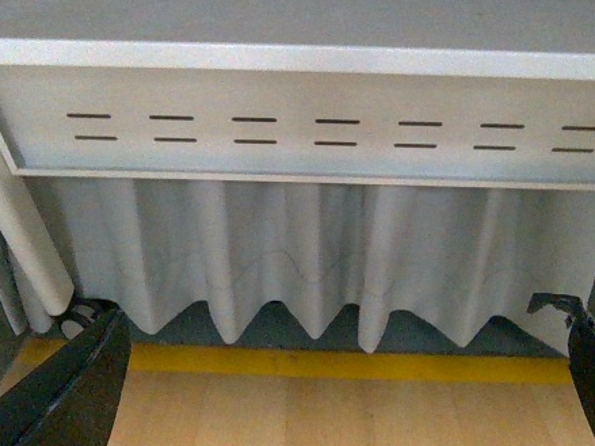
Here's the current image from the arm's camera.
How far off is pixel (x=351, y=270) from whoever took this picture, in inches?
About 31.6 in from the camera.
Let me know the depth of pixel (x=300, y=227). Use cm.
Close to 73.6 cm.
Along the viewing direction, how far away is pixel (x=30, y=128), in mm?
Somewhere near 579 mm.
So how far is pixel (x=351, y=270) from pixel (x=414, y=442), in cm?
Somewhere around 24.6 cm.
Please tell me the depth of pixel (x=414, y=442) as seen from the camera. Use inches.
Somewhere near 29.0 in.
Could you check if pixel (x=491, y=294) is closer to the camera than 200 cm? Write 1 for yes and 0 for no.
1
